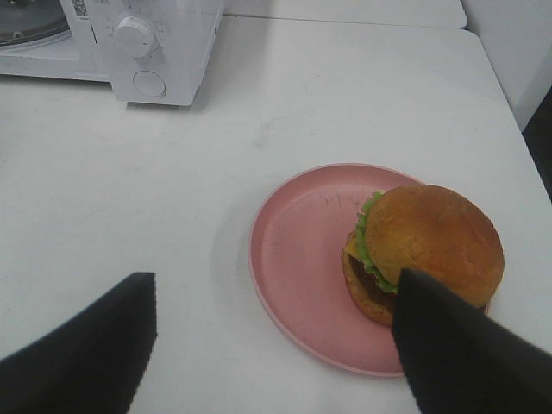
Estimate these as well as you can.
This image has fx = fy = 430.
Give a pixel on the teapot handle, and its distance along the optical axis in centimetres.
I don't see the teapot handle anywhere in the frame.
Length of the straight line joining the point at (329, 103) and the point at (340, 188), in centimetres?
The straight-line distance between the point at (329, 103) and the point at (340, 188) is 15.3 centimetres.
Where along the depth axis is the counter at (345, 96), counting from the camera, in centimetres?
The distance between the camera and the counter at (345, 96) comes out to 56.6 centimetres.
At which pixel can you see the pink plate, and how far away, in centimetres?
(297, 259), 40.0 centimetres
